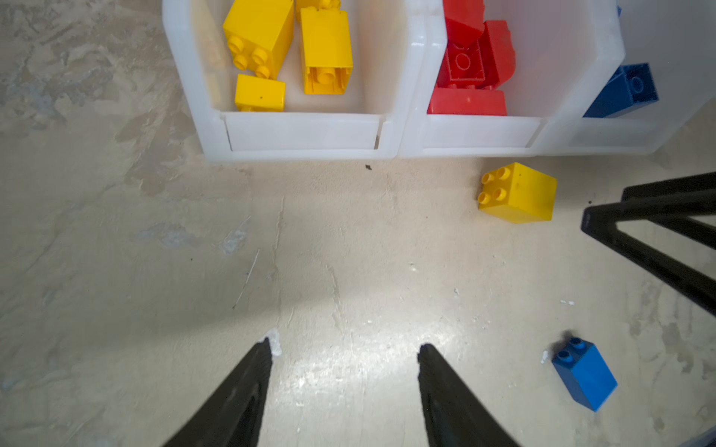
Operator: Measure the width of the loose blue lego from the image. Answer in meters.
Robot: 0.035
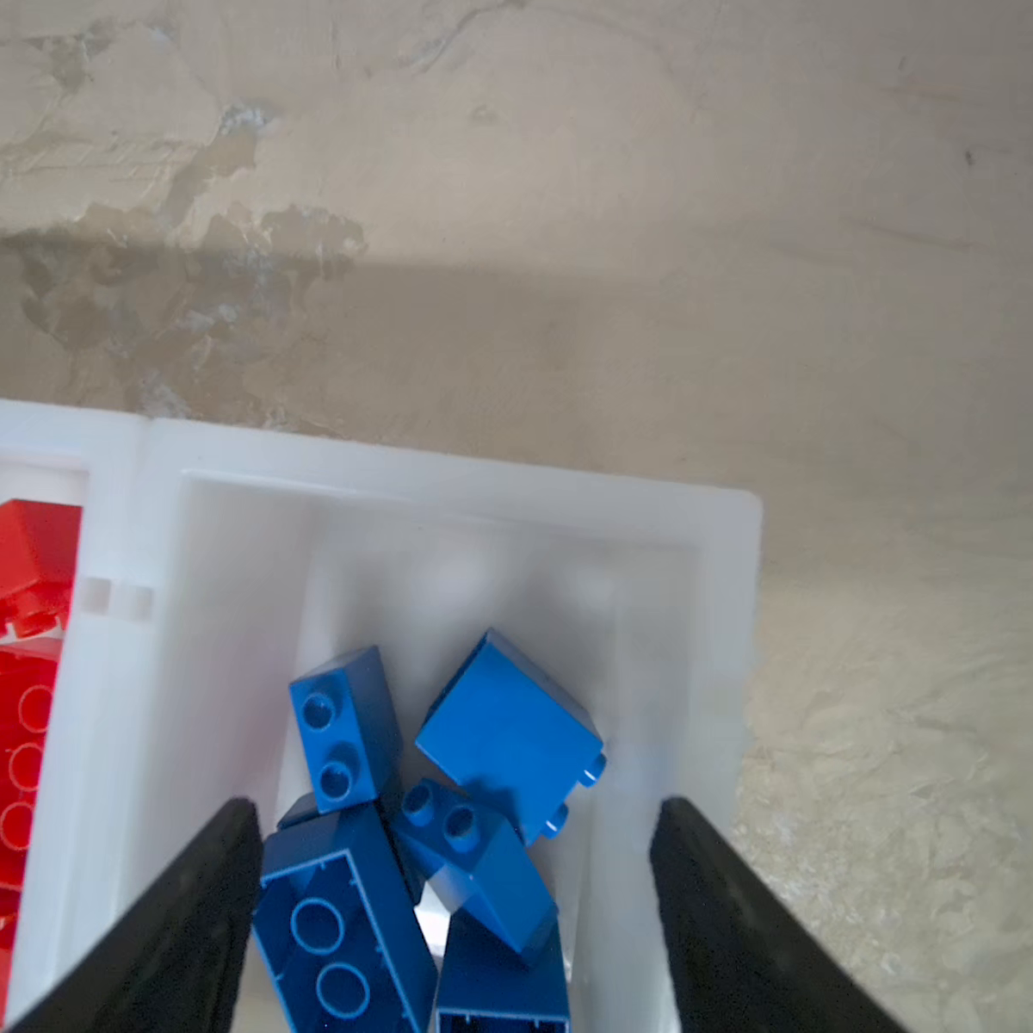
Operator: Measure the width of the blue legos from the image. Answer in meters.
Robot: 0.040
